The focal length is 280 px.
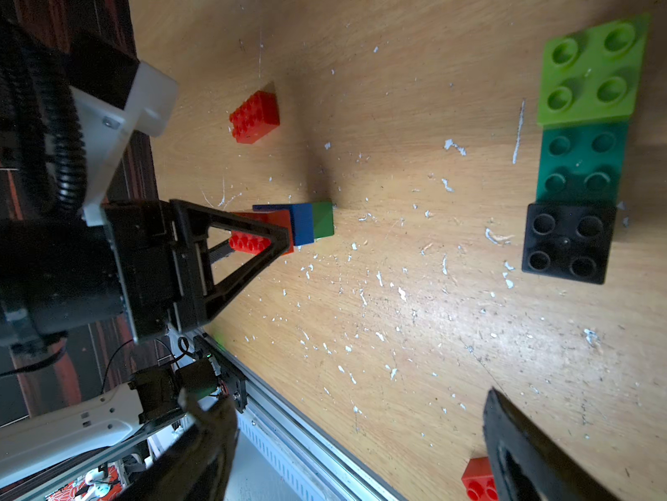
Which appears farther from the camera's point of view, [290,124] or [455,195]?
[290,124]

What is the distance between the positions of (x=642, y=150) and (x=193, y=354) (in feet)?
2.18

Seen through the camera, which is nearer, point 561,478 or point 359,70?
point 561,478

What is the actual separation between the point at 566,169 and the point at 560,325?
0.276 ft

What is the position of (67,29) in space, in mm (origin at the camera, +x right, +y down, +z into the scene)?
(-512, -400, 580)

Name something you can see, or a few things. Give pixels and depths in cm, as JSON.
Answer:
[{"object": "teal brick", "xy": [580, 163], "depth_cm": 12.0}, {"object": "lime brick", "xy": [591, 74], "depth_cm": 10.1}, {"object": "black brick", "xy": [568, 243], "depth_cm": 11.4}, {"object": "long red brick", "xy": [255, 113], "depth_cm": 30.4}]

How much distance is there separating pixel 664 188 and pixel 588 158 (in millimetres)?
37

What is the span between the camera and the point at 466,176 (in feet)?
0.58

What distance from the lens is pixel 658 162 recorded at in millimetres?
115

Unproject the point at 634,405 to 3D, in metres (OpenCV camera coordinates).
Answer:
(0.158, 0.075, 0.135)

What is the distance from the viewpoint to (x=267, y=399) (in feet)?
1.45

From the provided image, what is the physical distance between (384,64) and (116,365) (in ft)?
2.85

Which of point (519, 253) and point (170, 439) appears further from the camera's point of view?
point (519, 253)

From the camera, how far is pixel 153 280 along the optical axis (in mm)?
145

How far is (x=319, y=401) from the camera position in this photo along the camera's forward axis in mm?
345

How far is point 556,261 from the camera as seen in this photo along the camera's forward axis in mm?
119

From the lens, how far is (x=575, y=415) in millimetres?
155

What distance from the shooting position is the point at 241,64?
0.34m
